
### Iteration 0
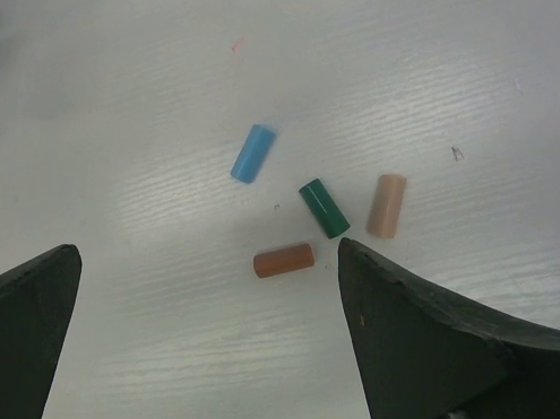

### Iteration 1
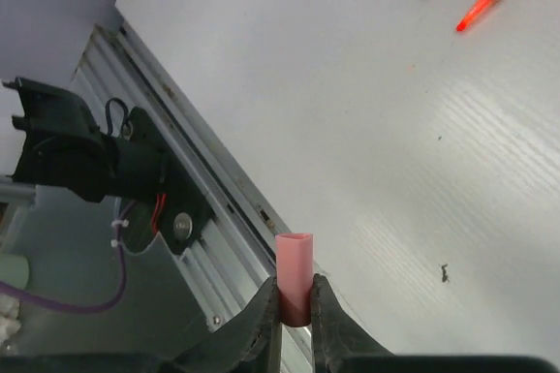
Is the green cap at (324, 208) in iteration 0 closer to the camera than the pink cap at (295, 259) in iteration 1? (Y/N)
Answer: N
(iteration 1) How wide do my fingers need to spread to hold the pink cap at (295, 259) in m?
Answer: 0.012 metres
